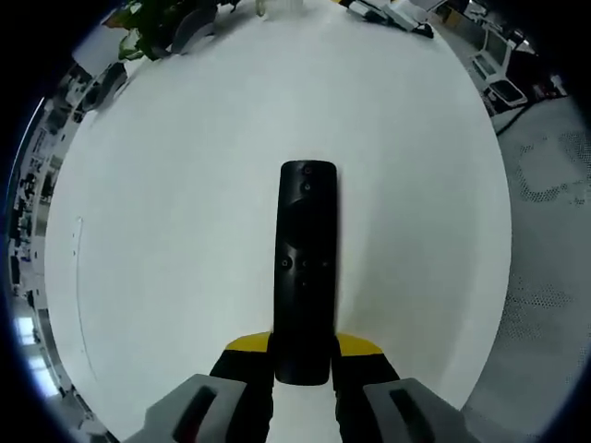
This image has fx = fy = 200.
**Roughly how far is the surface at <190, 259> from the surface at <290, 402> in the actual scene (inches)? Answer in a sentence.**
The distance from the surface at <190, 259> to the surface at <290, 402> is 5.5 inches.

**I want to know how far the surface at <418, 154> is from the camera. Answer in inches. Answer in a sentence.**
The depth of the surface at <418, 154> is 5.3 inches.

**Tell me the distance from the viewpoint to the surface at <290, 402>. Answer in inches. Answer in a sentence.**
Measured from the camera, the surface at <290, 402> is 4.5 inches away.

**Find the depth of the surface at <190, 259>. Answer in inches. Answer in a sentence.**
From the look of it, the surface at <190, 259> is 5.2 inches from the camera.

